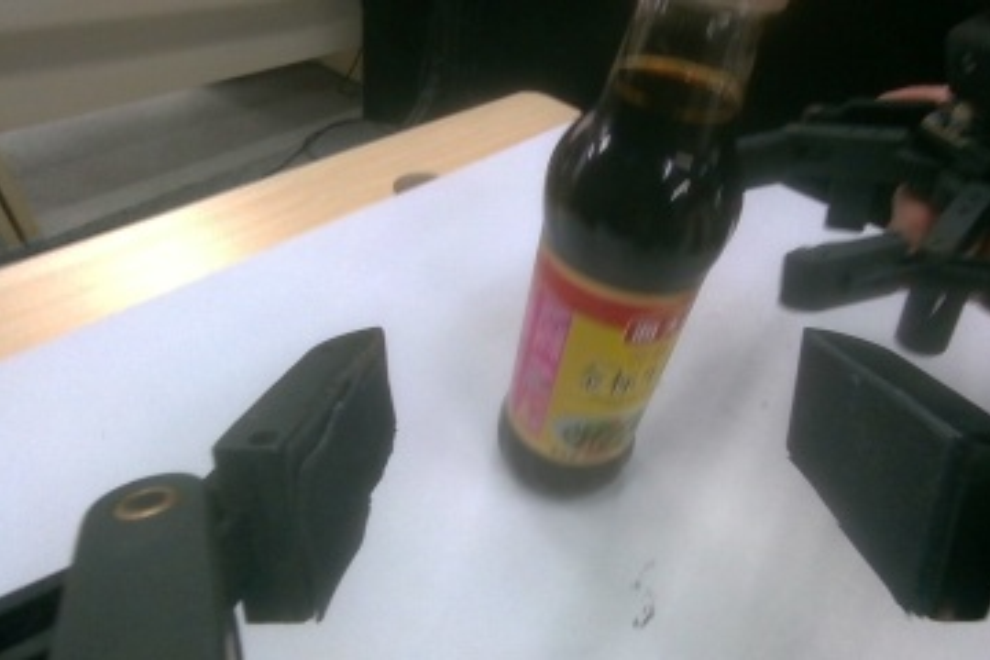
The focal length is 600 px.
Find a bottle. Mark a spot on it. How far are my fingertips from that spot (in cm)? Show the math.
Where the fingertips would meet: at (584, 369), depth ≈ 11.4 cm
Bottle: at (625, 276), depth ≈ 19.0 cm
Forward = object depth − fingertip depth = 19.0 − 11.4 = 7.6 cm
Right of the fingertips ≈ 2.0 cm
Down from the fingertips ≈ -2.5 cm
Straight-line distance = √(forward² + right² + down²) = √(7.6² + 2.0² + (-2.5)²) = 8.2 cm
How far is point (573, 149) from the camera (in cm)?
18.7
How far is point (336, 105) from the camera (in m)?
1.95
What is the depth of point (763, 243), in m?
0.48
